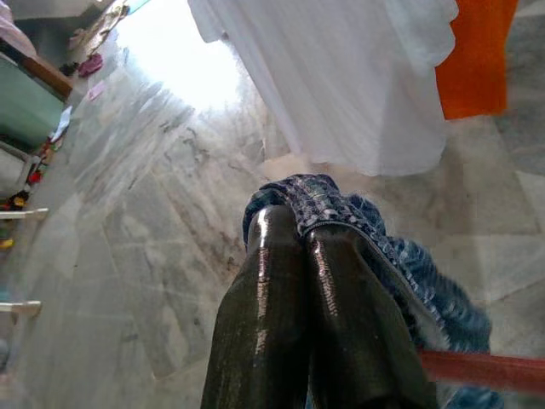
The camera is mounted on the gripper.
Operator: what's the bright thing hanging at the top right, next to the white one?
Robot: a piece of orange fabric
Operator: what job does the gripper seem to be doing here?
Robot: It looks like it's picking up or moving a piece of blue patterned cloth, maybe sorting or hanging laundry.
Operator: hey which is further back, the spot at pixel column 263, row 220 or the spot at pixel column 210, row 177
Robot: In this photo, of the spot at pixel column 263, row 220 and the spot at pixel column 210, row 177, the more distant one is the spot at pixel column 210, row 177.
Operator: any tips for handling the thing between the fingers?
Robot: It's soft and bunched up, so keep a firm pinch and lift it clear so it doesn't drag or snag.
